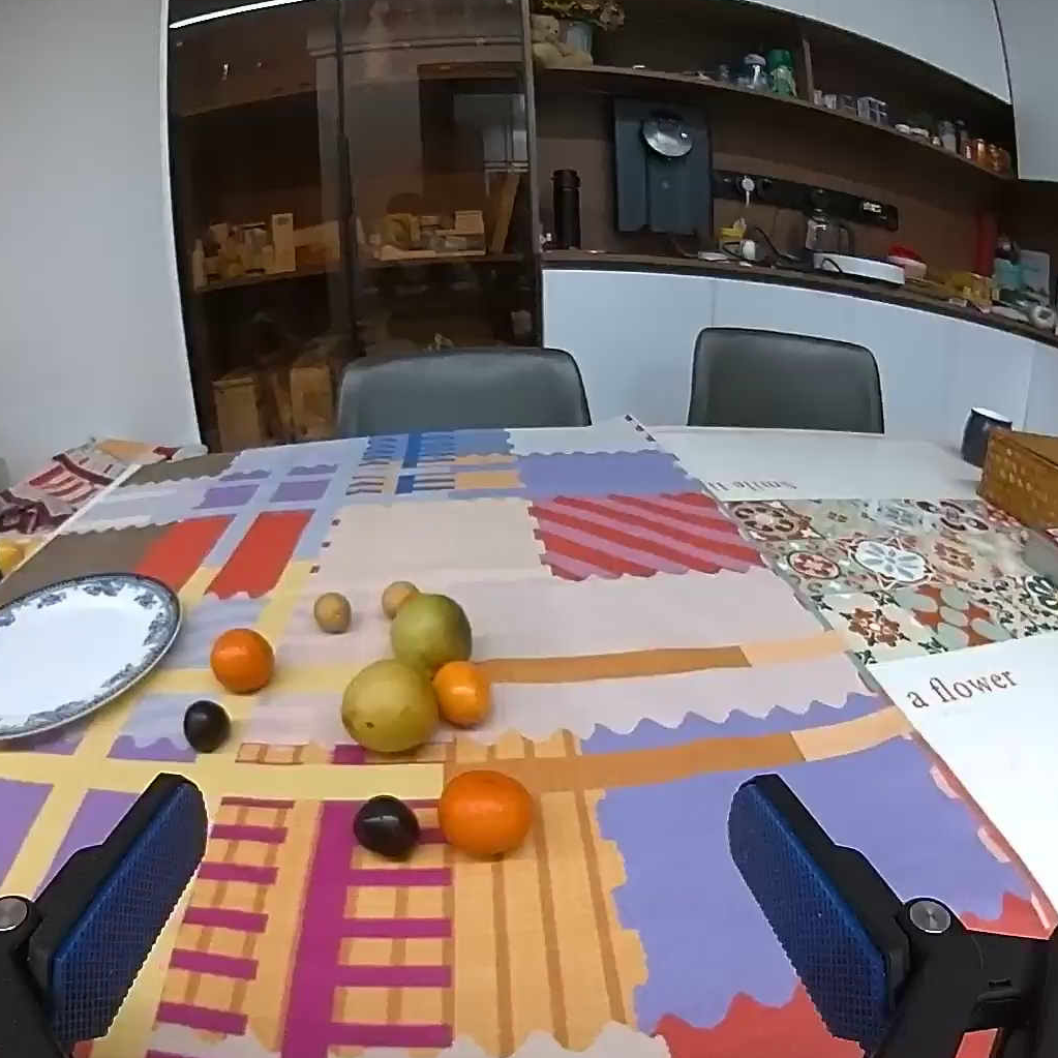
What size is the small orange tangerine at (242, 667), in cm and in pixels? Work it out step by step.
Real span ≈ 4.0 cm
Edge pixels: (242, 628), (242, 693)
Span in the image = 693 − 628 = 65 px
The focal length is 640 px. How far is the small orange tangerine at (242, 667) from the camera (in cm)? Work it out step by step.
Distance = focal length × real span / span in the image = 640 × 4.0 / 65 = 39.4 cm
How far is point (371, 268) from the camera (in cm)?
132.4
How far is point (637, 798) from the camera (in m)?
0.293
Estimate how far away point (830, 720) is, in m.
0.327
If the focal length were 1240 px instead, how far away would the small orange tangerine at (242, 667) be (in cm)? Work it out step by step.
Distance = focal length × real span / span in the image = 1240 × 4.0 / 65 = 76.3 cm
